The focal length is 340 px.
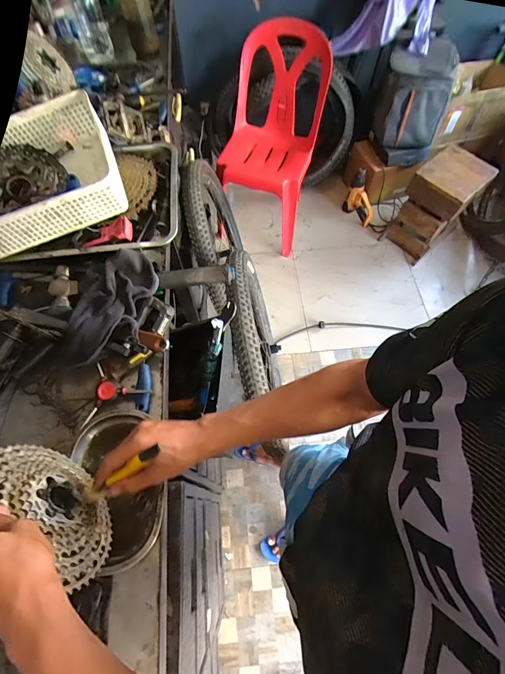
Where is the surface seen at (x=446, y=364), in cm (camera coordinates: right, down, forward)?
(14.1, 2.0, 24.6)

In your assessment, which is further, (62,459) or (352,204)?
(352,204)

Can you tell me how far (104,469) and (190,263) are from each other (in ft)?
2.522

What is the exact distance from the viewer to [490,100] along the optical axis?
5.498 ft

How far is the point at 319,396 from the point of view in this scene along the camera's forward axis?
16.98 inches

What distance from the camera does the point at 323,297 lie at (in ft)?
5.457

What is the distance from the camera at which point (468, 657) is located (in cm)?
18.1

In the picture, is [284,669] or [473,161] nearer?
[284,669]

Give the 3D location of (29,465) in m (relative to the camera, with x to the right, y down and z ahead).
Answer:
(-0.289, 0.167, 0.438)

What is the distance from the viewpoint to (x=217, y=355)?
746 millimetres

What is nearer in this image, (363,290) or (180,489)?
(180,489)

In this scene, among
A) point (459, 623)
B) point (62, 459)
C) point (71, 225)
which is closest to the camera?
point (459, 623)

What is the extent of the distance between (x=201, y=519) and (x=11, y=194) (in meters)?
0.800

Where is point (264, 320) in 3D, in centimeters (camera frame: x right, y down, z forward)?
(5.3, -7.2, 144.0)

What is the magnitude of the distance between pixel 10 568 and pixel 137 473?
0.159 metres

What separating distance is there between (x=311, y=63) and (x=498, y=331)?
1.715 m

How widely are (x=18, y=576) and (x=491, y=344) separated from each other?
1.328 feet

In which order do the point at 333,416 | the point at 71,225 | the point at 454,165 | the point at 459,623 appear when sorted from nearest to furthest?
the point at 459,623 < the point at 333,416 < the point at 71,225 < the point at 454,165

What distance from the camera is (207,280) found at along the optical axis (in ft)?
2.173

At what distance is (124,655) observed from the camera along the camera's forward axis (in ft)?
1.447

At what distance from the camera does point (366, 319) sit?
62.64 inches

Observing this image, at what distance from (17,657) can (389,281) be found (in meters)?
1.755

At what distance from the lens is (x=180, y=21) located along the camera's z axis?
1.431 meters
